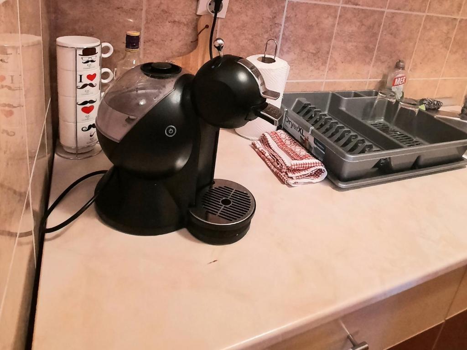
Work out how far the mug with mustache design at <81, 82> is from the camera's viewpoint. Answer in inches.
53.5 in

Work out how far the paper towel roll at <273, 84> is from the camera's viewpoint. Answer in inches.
62.2 in

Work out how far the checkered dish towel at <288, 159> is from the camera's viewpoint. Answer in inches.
58.1 in

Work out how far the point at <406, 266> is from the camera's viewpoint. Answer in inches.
48.5 in

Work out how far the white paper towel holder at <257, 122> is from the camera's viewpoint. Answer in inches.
63.1 in

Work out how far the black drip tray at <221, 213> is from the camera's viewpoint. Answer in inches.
48.9 in

